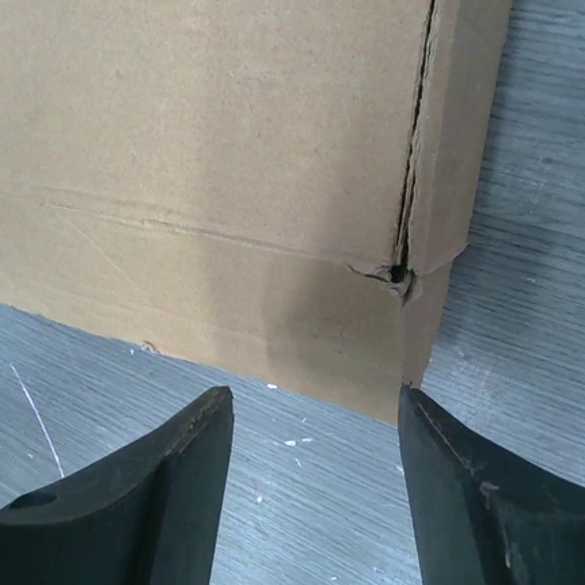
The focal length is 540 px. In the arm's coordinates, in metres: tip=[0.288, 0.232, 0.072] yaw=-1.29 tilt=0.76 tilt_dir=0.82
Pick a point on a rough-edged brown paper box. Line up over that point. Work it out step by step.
Rough-edged brown paper box: at (231, 183)
Spot straight below the gripper: (310, 395)
Gap right in the picture ≈ -0.018 m
Gap up in the picture ≈ 0.057 m
Picture right, in the arm's axes = (cos(yaw), sin(yaw)) = (cos(-1.29), sin(-1.29)) = (0.277, -0.961)
Picture up, in the arm's axes = (-sin(yaw), cos(yaw)) = (0.961, 0.277)
Move = gap right × picture right + gap up × picture up = -0.018 × (0.277, -0.961) + 0.057 × (0.961, 0.277) = (0.050, 0.033) m
Target = tip + move = (0.288, 0.232) + (0.050, 0.033) = (0.338, 0.265) m
Length of the move = √(0.050² + 0.033²) = 0.060 m
Lined up to begin with (within 0.02 m)? 0.060 ≥ 0.02, so no
